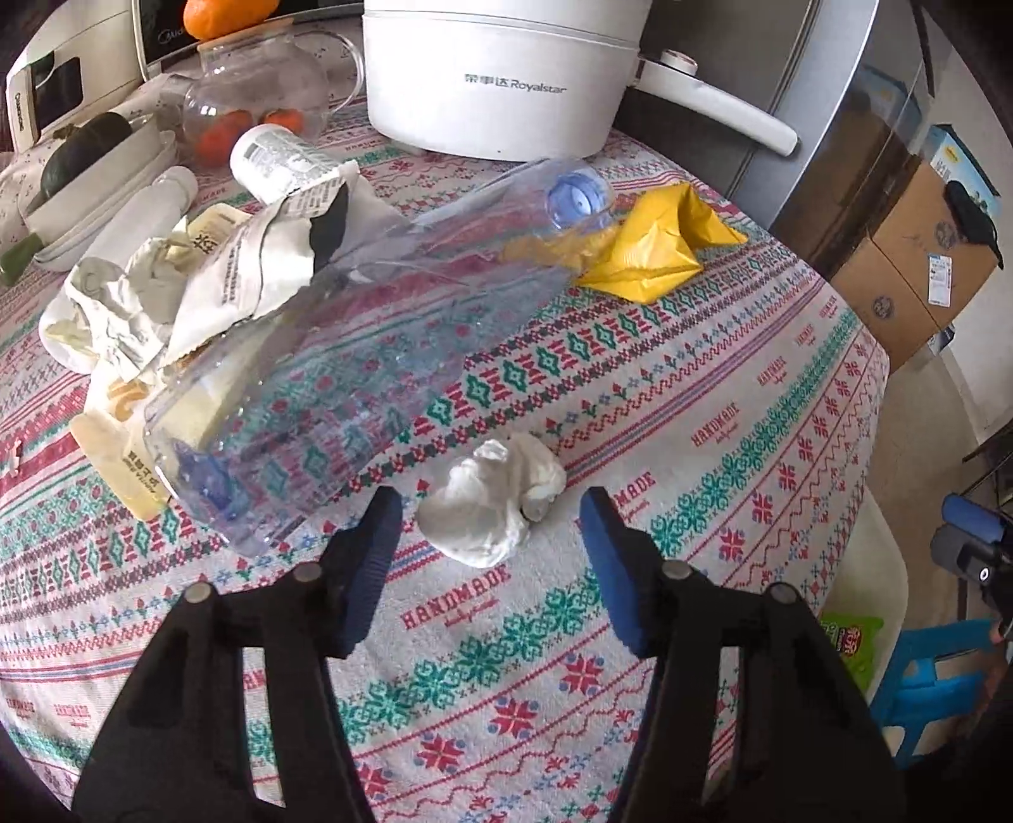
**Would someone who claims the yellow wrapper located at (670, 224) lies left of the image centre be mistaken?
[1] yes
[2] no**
[1] yes

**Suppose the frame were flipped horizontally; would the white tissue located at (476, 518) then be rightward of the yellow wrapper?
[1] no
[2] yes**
[2] yes

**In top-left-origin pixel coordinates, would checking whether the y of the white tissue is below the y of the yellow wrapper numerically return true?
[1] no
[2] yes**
[1] no

